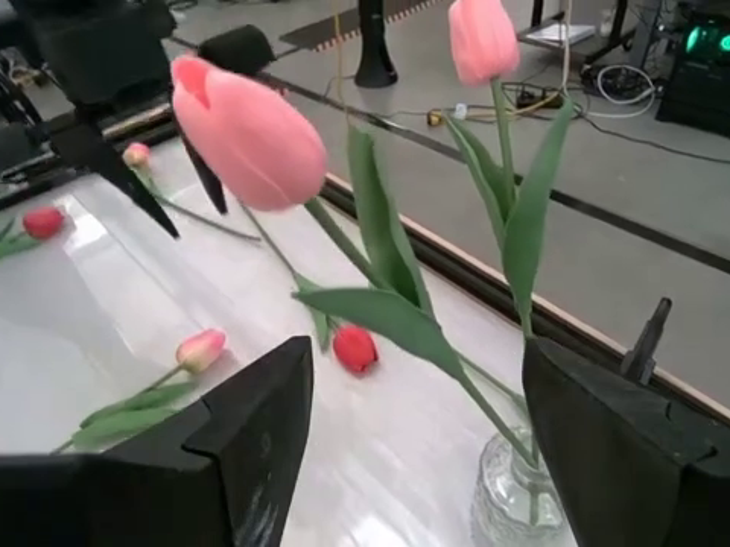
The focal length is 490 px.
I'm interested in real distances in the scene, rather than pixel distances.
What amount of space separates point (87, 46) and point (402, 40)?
377.9 centimetres

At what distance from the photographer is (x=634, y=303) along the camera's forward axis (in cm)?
160.3

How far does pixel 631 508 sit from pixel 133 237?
0.65 metres

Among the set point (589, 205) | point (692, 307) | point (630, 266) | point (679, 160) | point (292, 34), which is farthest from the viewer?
point (292, 34)

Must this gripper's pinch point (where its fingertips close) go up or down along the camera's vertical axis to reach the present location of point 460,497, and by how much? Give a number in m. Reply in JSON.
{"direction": "down", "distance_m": 0.144}

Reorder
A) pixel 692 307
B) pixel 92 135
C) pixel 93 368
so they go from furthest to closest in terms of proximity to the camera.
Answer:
pixel 692 307 → pixel 93 368 → pixel 92 135

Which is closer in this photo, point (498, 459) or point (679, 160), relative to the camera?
point (498, 459)

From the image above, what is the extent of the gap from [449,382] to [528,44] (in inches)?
128.15

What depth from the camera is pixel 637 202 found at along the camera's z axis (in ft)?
6.53

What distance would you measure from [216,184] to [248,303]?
0.21 m

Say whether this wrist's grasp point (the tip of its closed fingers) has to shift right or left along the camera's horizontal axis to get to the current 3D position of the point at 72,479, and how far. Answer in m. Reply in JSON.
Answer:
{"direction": "left", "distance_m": 0.033}

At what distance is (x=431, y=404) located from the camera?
41.0 cm

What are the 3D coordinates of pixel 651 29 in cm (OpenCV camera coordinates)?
(154.2, -131.3, 259.5)

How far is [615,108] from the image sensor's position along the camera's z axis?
2.60 metres

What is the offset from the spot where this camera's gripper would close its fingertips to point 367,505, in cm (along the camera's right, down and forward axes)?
(-1.1, 14.9, 24.6)

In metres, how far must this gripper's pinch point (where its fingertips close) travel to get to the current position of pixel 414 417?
0.31

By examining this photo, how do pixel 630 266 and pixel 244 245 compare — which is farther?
pixel 630 266

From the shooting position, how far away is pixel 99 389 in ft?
1.49

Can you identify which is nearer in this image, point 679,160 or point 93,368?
point 93,368

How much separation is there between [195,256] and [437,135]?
217.0cm

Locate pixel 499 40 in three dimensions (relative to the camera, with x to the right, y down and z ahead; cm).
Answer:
(6.2, -10.8, 22.6)

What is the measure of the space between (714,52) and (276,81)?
95.40 inches

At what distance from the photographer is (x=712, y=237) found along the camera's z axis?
1.79 meters

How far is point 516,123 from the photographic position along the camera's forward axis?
2.57 m

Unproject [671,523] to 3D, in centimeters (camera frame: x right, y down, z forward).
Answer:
(3.8, 3.1, 5.9)

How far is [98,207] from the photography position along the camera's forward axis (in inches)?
26.81

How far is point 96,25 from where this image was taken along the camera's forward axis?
247 millimetres
